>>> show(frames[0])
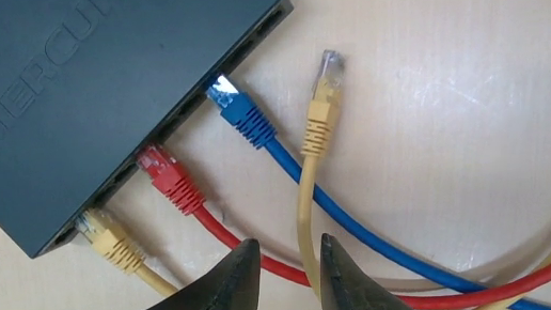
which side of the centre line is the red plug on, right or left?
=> Left.
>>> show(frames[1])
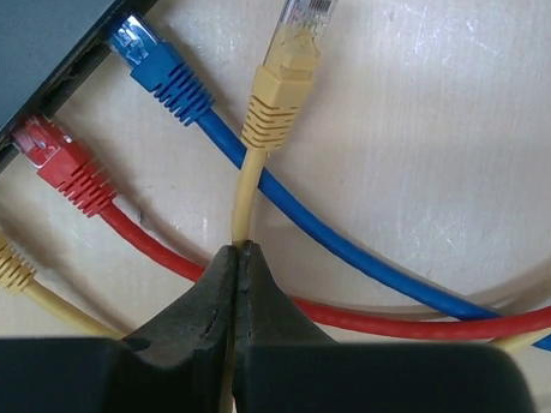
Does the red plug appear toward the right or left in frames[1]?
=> Left.
